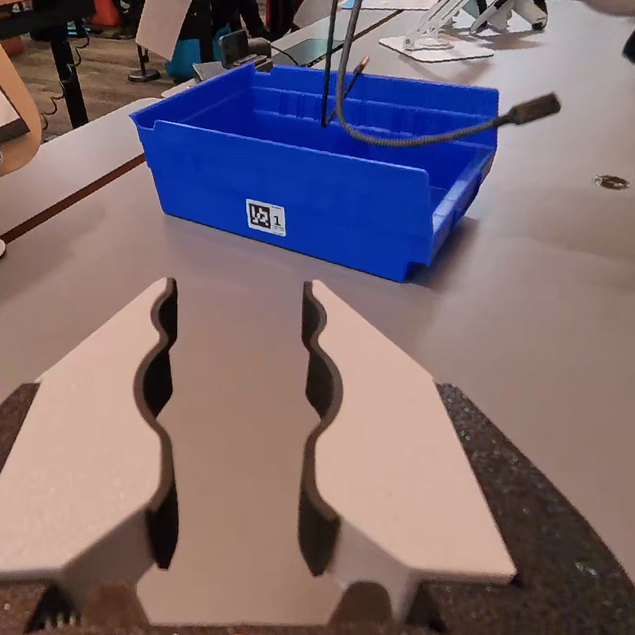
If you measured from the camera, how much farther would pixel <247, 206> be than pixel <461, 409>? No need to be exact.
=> 35 cm.
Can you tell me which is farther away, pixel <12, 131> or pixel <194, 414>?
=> Pixel <12, 131>.
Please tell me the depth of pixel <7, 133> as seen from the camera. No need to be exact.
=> 38 cm.
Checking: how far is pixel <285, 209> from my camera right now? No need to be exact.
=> 43 cm.
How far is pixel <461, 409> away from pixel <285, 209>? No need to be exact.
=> 36 cm.
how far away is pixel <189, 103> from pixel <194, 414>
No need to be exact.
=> 35 cm.
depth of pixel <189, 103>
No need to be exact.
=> 50 cm.
